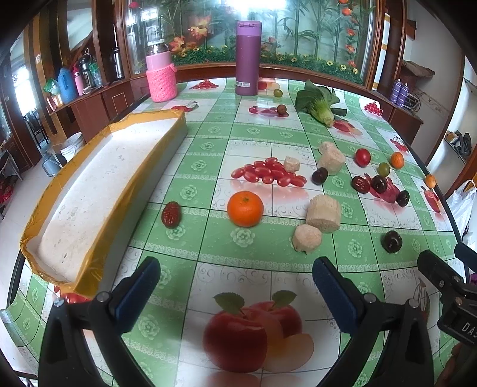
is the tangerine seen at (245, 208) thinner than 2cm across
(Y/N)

N

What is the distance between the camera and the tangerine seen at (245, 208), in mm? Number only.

166

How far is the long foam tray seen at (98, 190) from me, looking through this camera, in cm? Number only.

21.2

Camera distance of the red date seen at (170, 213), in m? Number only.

0.175

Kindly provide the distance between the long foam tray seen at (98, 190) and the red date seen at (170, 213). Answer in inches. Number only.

5.6

